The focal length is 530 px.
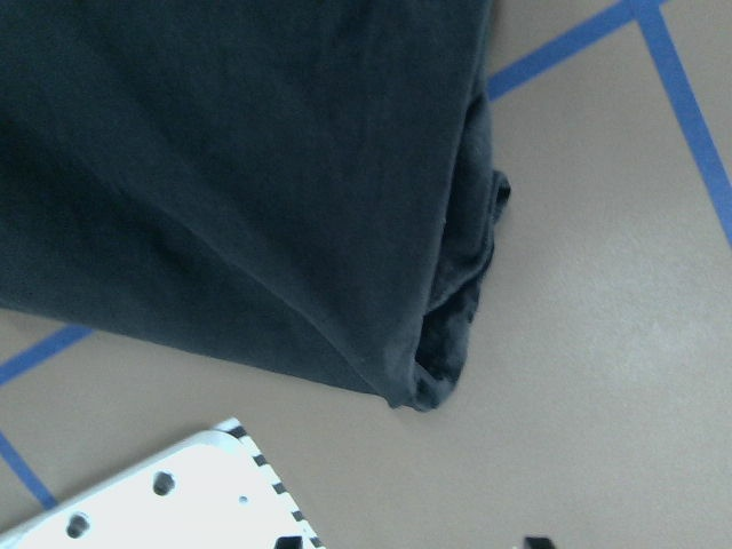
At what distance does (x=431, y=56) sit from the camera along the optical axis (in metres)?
0.226

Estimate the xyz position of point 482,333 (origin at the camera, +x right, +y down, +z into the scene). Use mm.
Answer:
(59, 31, 274)

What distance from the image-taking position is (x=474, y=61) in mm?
228

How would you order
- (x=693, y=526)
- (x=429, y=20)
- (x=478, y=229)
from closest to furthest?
(x=429, y=20), (x=478, y=229), (x=693, y=526)

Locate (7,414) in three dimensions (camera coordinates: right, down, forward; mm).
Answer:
(-212, 84, 310)

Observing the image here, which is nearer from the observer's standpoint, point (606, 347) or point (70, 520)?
point (606, 347)

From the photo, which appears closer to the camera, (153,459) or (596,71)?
(596,71)

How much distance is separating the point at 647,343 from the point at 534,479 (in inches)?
3.74

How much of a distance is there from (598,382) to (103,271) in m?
0.255

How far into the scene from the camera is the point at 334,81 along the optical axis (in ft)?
0.753

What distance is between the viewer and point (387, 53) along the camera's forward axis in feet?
0.740

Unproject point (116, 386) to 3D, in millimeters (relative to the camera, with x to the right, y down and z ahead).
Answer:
(-142, 64, 300)

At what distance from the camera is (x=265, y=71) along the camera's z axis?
0.754 feet

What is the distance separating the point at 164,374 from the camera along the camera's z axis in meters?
0.295

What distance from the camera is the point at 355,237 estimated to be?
0.243 m

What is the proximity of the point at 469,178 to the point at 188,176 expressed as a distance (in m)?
0.128

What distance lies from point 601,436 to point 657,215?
0.388 ft

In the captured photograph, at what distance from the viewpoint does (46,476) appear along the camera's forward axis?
1.044 ft

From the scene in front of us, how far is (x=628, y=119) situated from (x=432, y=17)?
0.103 meters

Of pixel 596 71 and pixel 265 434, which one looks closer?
pixel 596 71

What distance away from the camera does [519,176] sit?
0.255 meters

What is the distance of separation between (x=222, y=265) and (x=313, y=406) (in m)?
0.094

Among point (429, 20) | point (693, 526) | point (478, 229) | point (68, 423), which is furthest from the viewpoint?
point (68, 423)
